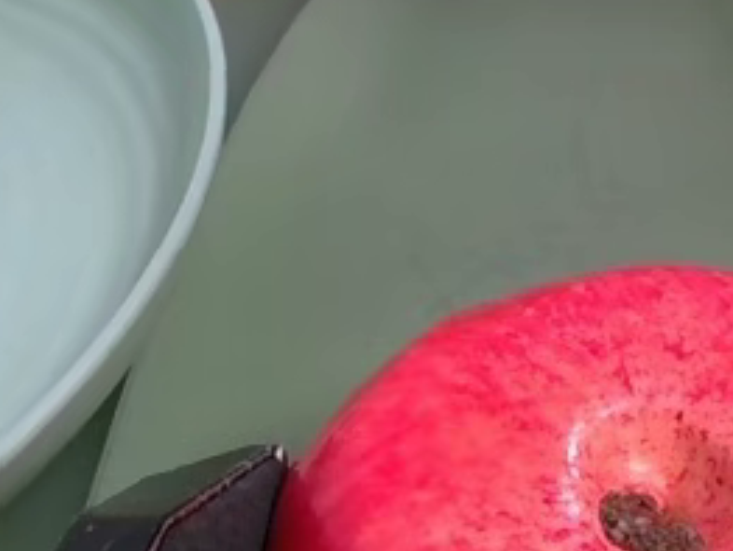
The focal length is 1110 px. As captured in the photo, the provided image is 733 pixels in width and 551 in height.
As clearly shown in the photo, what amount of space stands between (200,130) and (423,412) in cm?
9.6

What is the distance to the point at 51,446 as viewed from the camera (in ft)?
0.501

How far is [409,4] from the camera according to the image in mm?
233

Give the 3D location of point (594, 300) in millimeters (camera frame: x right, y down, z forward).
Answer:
(22, 2, 104)

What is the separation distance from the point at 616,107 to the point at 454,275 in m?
0.052

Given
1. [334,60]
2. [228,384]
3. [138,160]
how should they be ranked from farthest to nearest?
[334,60], [138,160], [228,384]

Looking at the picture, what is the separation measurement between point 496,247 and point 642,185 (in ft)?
0.098

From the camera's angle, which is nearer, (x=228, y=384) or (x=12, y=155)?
(x=228, y=384)

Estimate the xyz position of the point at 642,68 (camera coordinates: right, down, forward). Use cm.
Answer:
(5.4, -4.1, 21.4)

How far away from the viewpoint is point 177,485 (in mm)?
91

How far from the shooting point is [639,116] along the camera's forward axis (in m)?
0.205

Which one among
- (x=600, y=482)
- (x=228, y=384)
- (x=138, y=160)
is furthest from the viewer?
(x=138, y=160)

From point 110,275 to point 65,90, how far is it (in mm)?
51

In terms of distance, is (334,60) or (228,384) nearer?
(228,384)

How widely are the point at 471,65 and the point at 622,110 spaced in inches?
1.23

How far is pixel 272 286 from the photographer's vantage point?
0.184 metres

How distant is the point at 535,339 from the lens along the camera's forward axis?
10.0cm

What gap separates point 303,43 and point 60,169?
5.4 cm

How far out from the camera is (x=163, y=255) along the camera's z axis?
0.160 metres

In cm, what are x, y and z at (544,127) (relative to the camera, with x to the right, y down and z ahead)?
(3.3, -2.7, 20.5)

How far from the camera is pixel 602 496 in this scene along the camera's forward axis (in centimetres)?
8.8

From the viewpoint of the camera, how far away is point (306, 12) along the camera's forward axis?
23.4 centimetres

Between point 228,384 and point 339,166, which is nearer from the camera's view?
point 228,384
